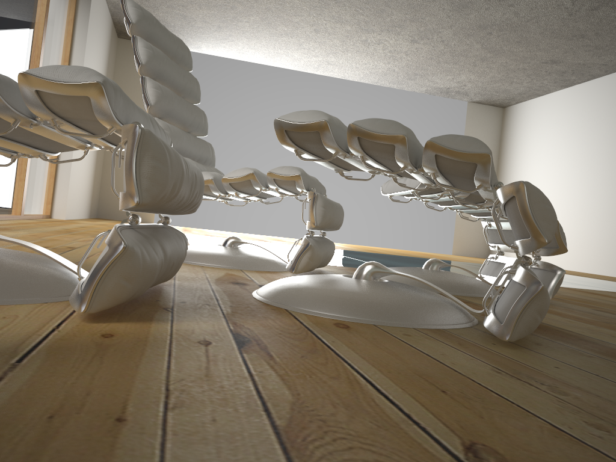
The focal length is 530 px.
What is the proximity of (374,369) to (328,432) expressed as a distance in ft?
0.80

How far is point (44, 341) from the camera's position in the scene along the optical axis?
0.66 metres

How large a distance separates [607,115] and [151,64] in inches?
244

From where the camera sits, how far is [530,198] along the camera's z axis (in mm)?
944

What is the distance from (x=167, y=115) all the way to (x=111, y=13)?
499 cm

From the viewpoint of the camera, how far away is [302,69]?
7717 mm

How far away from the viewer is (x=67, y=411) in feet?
1.47

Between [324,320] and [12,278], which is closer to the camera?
[12,278]

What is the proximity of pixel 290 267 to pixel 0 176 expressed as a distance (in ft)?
8.85

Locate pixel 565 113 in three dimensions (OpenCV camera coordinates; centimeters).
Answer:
(349, -137, 721)

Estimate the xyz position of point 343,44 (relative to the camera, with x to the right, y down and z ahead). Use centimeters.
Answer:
(44, -208, 652)

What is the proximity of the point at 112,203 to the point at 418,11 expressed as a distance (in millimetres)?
4587

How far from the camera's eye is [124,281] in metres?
0.80

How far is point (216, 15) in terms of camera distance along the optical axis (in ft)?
19.8

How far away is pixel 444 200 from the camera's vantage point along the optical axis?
208 centimetres

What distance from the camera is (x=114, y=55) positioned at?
7.08m

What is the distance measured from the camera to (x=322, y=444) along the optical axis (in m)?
0.44

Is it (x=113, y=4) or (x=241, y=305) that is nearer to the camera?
(x=241, y=305)

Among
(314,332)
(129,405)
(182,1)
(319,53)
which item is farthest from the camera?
(319,53)

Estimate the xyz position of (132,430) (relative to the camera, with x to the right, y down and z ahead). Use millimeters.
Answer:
(-139, 170, 422)

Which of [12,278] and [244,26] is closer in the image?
[12,278]

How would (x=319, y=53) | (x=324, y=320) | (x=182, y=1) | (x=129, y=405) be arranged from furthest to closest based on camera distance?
(x=319, y=53) > (x=182, y=1) > (x=324, y=320) > (x=129, y=405)

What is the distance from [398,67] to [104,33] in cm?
370
